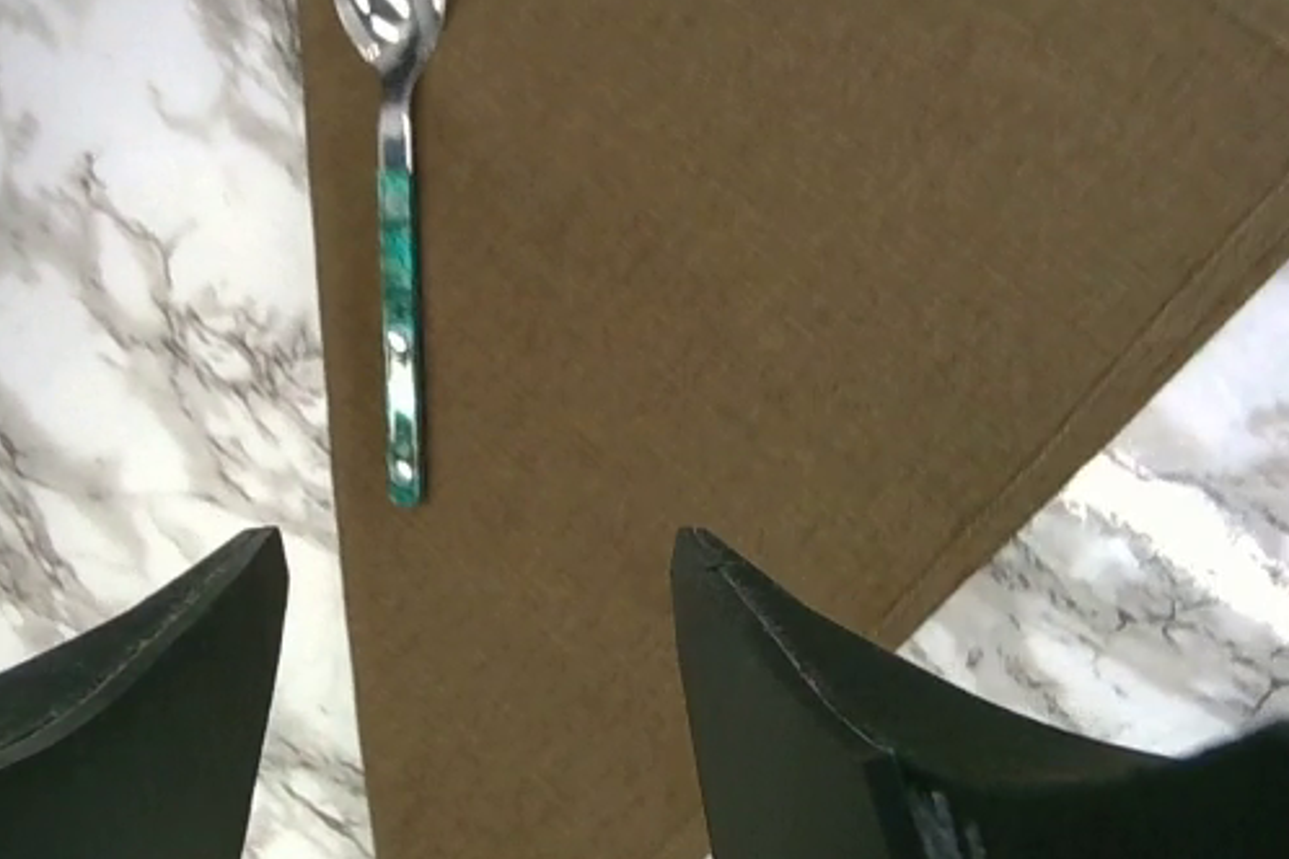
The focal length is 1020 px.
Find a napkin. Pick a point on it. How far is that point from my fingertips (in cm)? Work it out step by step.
Where the fingertips would meet: pixel (475, 554), depth ≈ 14.9 cm
Napkin: pixel (772, 260), depth ≈ 31.8 cm
Forward = object depth - fingertip depth = 31.8 - 14.9 = 16.9 cm
Right of the fingertips ≈ 8.6 cm
Down from the fingertips ≈ -7.0 cm
Straight-line distance = √(forward² + right² + down²) = √(16.9² + 8.6² + (-7.0)²) = 20.2 cm
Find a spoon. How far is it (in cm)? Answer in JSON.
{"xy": [392, 184], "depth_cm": 34.7}
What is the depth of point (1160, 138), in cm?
28.3
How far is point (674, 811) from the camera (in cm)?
33.5
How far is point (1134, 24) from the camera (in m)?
0.284
